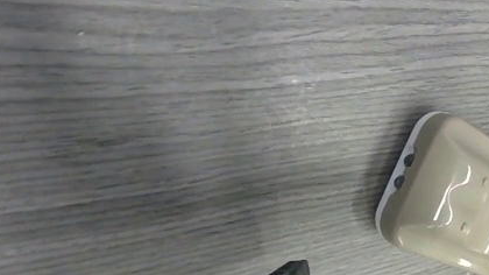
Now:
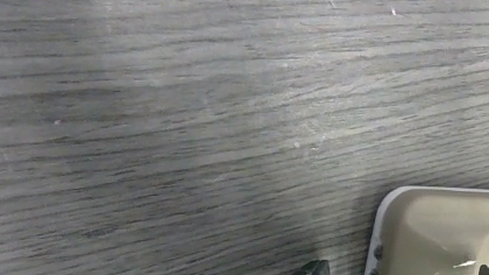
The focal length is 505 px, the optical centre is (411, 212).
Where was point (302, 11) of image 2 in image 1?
out of view
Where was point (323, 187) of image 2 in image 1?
[316, 125]
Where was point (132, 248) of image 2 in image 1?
[140, 162]
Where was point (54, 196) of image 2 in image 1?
[73, 102]
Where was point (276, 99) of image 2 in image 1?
[277, 37]
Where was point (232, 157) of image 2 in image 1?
[235, 87]
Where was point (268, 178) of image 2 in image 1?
[266, 111]
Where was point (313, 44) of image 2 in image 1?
out of view
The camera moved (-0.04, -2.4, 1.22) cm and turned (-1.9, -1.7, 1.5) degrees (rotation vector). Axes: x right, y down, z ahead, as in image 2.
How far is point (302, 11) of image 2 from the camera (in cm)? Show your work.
In image 1: out of view, so can't triangulate
Depth ≈ 12.3 cm
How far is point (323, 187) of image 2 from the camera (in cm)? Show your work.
In image 1: (316, 125)
Lens distortion: small
With the camera's turn undone = (316, 125) rotated by (1.9, 1.7, -1.5) degrees = (328, 110)
Parallax in y = 110 − 187 = -77 px
Pixels from centre = 110 − 212 = -102 px
Depth = (focal length × move down − pixels from centre × move ahead) ÷ parallax = (505 × (-2.4) − (-102) × 1.22) ÷ (-77) = (-1212 − (-124.44)) ÷ (-77) = -1087.56 ÷ (-77) = 14.1 cm
